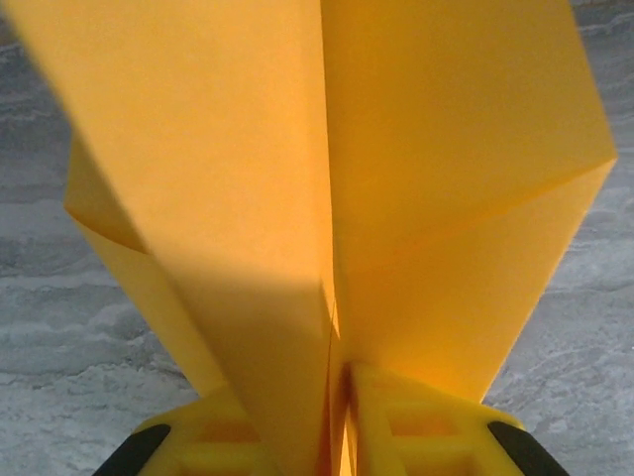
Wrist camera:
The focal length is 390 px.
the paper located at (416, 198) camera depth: 7.8 centimetres
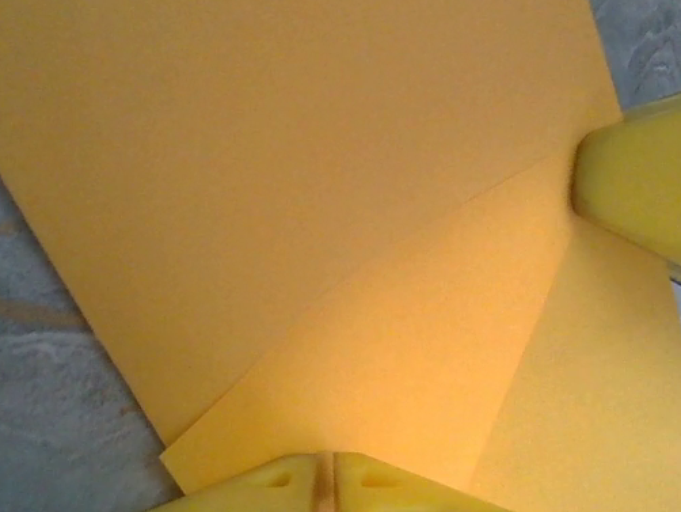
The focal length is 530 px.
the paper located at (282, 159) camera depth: 7.4 centimetres
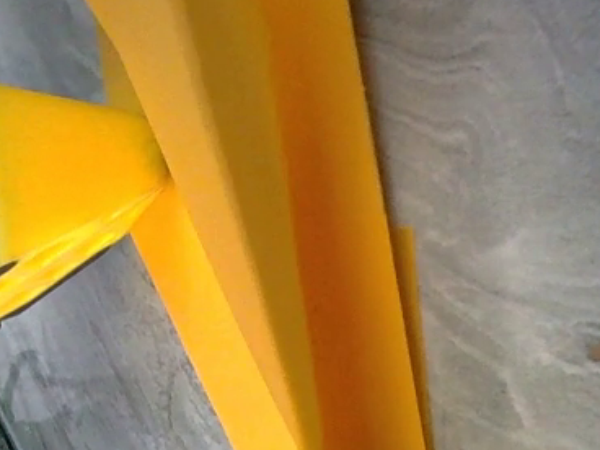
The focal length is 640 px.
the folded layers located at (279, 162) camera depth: 8.8 centimetres
